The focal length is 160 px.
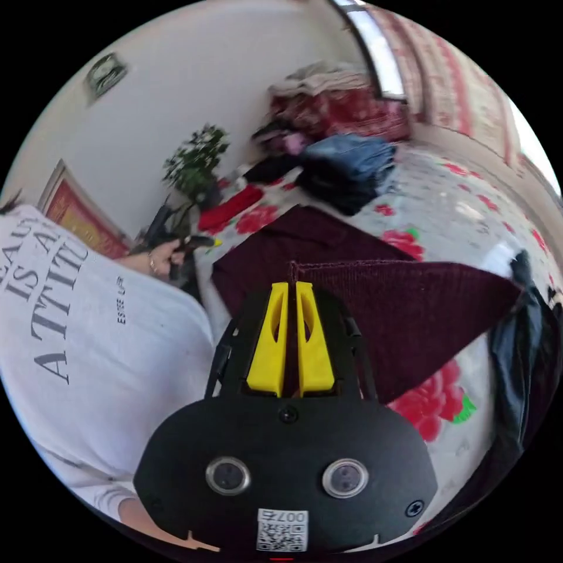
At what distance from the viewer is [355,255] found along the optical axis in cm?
38.2
